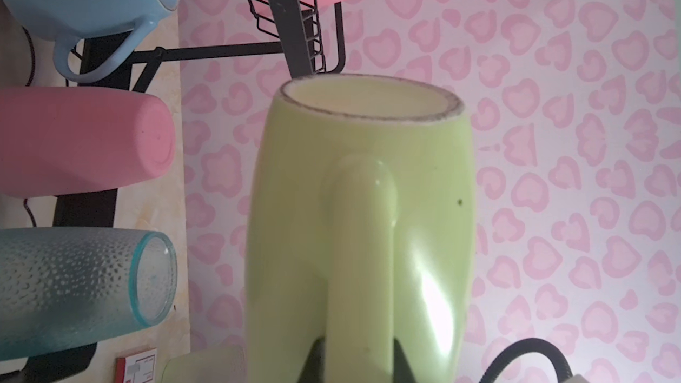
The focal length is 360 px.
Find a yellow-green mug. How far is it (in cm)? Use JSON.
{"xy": [362, 218], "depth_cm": 7.9}
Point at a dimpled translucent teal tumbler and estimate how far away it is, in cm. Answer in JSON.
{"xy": [27, 292], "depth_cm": 21.0}
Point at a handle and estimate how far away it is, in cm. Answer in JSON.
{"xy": [66, 42], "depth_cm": 29.8}
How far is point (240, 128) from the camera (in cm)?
67.9
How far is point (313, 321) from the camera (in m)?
0.10
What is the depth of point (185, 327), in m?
0.57
